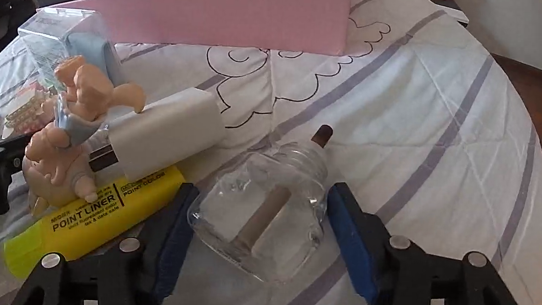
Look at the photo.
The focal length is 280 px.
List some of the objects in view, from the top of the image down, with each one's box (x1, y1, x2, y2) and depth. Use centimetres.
clear plastic container: [18, 7, 124, 91], 12.8 cm
small plastic figurine: [23, 56, 146, 216], 9.8 cm
white plastic object: [108, 88, 226, 181], 11.4 cm
clear plastic container: [188, 141, 327, 282], 10.1 cm
yellow highlighter: [4, 166, 184, 279], 9.7 cm

